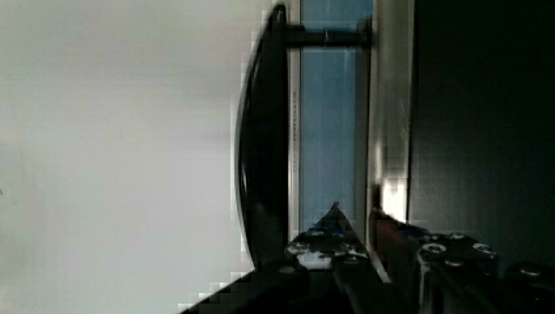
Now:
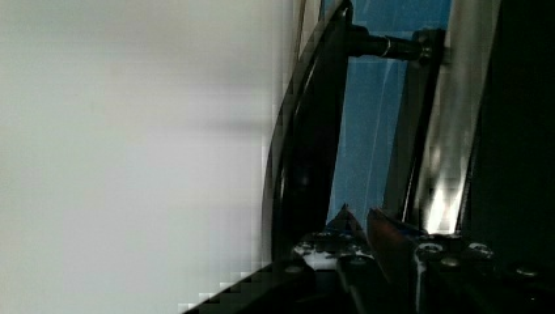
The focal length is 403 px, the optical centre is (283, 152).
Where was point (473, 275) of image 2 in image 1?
on the gripper
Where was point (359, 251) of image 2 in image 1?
on the gripper
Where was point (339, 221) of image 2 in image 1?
on the gripper
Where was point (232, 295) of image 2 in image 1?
on the gripper
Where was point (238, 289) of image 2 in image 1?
on the gripper
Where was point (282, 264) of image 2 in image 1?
on the gripper
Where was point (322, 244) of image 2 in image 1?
on the gripper
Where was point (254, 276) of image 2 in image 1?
on the gripper
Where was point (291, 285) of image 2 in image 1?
on the gripper
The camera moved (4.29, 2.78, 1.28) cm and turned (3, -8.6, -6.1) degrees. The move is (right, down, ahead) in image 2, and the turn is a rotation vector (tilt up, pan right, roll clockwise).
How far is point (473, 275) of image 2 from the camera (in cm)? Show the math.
Match in image 1: it moves with the camera, so can't triangulate
Estimated depth ~ 10.3 cm
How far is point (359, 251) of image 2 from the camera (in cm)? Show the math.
Match in image 1: it moves with the camera, so can't triangulate
Estimated depth ~ 12.2 cm
